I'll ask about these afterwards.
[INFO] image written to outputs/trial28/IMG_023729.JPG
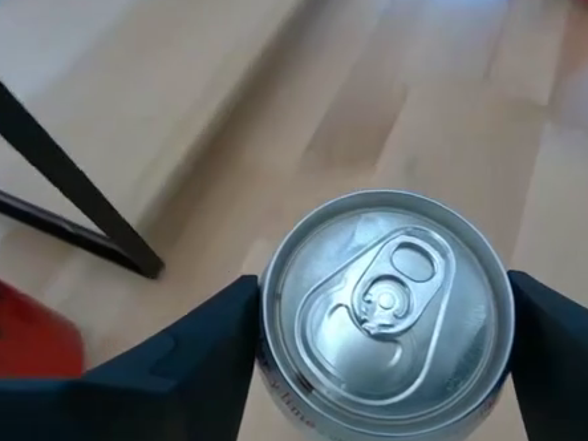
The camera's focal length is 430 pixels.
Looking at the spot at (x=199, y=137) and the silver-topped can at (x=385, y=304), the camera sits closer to the silver-topped can at (x=385, y=304).
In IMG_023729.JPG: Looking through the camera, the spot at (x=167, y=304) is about 23.5 centimetres away.
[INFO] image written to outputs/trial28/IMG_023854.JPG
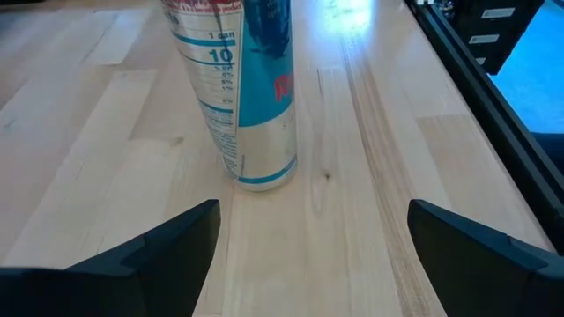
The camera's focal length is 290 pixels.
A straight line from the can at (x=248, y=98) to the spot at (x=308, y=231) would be 9.0 centimetres long.
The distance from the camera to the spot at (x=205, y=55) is 11.9 centimetres.
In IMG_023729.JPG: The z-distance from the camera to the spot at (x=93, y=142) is 23.4 centimetres.
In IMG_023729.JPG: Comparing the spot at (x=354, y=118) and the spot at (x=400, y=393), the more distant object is the spot at (x=354, y=118).
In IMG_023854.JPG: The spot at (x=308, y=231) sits 17.7 centimetres from the camera.
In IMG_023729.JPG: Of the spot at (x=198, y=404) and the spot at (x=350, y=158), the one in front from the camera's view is the spot at (x=198, y=404).
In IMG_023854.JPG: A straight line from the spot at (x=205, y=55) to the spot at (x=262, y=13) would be 2.9 centimetres long.
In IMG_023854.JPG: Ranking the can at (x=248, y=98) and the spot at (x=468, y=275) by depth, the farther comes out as the can at (x=248, y=98).
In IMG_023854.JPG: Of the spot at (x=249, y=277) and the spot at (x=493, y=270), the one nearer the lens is the spot at (x=493, y=270).
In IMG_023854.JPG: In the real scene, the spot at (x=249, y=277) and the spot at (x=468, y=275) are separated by 11.6 centimetres, point to point.
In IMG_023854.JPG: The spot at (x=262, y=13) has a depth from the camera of 11.0 centimetres.
